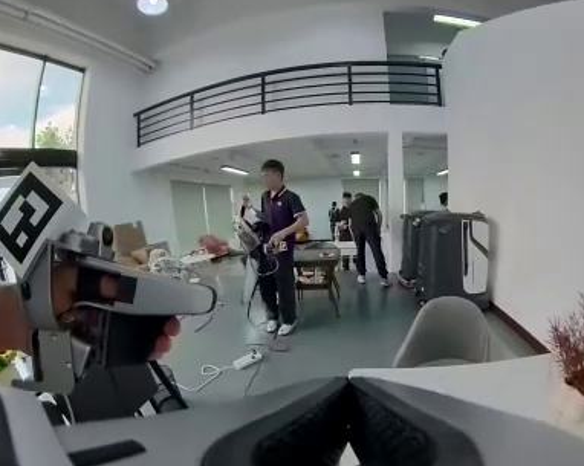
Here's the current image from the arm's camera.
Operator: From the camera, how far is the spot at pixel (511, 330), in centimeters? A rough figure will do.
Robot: I'd say 139 cm.
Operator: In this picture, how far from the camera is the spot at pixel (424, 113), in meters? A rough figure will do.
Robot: That's 3.21 m.
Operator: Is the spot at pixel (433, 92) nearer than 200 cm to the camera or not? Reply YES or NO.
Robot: NO.
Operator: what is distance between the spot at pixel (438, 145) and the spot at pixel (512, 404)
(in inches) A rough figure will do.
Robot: About 185 in.
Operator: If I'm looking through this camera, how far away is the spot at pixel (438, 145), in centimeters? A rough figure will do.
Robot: Its depth is about 380 cm.
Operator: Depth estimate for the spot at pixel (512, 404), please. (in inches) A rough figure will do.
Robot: It's roughly 11 in from the lens.
